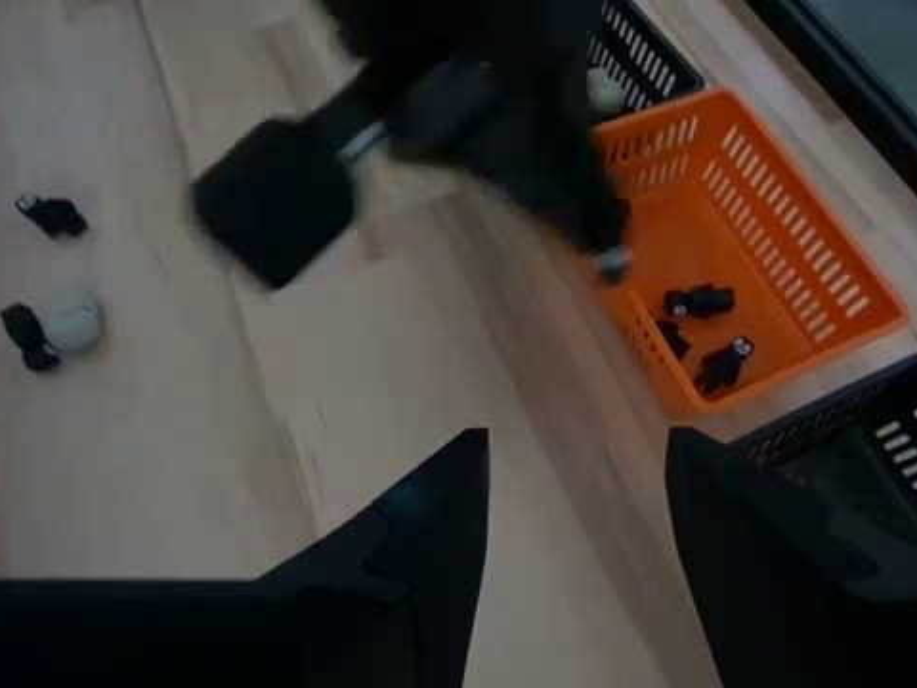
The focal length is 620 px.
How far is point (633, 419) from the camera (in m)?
0.307
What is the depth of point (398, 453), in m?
0.295
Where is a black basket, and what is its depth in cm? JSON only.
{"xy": [656, 77], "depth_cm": 35.6}
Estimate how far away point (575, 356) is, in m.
0.320
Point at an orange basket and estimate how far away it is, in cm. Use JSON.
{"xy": [736, 228], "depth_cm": 34.8}
